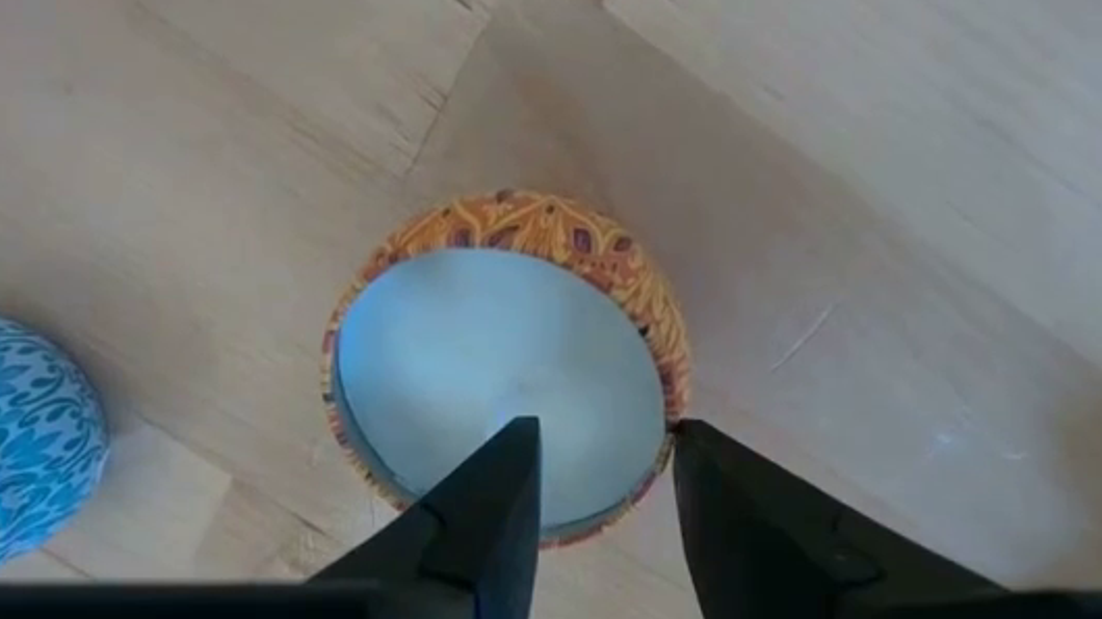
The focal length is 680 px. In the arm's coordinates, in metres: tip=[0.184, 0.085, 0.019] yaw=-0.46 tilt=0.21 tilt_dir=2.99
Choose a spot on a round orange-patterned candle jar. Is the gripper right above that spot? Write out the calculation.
Round orange-patterned candle jar: pixel (506, 318)
Going straight down, the gripper lands at: (617, 447)
Gap right in the image ≈ -0.018 m
Gap up in the image ≈ 0.021 m
Image right, in the arm's axes = (cos(yaw), sin(yaw)) = (cos(-0.46), sin(-0.46)) = (0.896, -0.444)
Image up, in the arm's axes = (-sin(yaw), cos(yaw)) = (0.444, 0.896)
Move = gap right * image right + gap up * image up = -0.018 * (0.896, -0.444) + 0.021 * (0.444, 0.896) = (-0.007, 0.027) m
Goal = tip + move = (0.184, 0.085) + (-0.007, 0.027) = (0.177, 0.112) m
Length of the move = sqrt((-0.007)^2 + 0.027^2) = 0.028 m
Lined up (within 0.02 m)? 0.028 >= 0.02, so no
